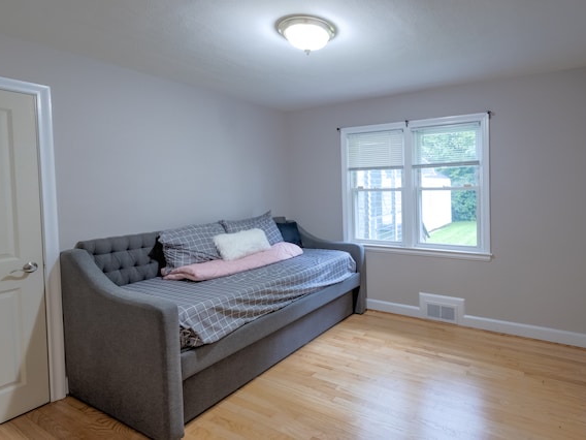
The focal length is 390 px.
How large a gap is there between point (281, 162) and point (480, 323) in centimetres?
276

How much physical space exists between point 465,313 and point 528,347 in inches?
24.4

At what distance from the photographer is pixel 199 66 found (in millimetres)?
3016

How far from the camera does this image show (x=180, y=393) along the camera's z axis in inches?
81.9

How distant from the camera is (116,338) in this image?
224 centimetres

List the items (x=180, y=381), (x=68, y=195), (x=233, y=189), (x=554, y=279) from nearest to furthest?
(x=180, y=381) < (x=68, y=195) < (x=554, y=279) < (x=233, y=189)

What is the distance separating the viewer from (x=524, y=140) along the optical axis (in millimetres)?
3331

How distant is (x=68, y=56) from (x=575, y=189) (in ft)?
13.0

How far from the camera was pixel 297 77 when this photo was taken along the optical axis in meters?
3.34

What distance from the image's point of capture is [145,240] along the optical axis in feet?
10.1

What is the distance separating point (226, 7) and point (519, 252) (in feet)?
10.1

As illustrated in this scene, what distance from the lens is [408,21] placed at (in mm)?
2248

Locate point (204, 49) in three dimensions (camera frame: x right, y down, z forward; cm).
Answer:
(-59, -115, 265)

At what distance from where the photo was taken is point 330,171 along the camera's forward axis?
4491 mm

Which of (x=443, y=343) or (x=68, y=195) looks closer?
(x=68, y=195)

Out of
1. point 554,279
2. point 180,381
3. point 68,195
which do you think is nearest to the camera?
point 180,381

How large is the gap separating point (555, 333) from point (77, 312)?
3698 mm

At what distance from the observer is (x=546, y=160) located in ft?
10.7

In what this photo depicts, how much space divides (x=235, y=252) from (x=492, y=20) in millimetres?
2457

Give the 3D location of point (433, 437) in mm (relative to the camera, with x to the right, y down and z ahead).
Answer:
(752, 1158, 2064)

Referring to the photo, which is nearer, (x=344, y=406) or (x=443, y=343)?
(x=344, y=406)

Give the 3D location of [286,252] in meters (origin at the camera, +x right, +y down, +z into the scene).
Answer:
(-0.06, 0.31, 3.74)

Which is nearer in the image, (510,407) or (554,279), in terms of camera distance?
(510,407)
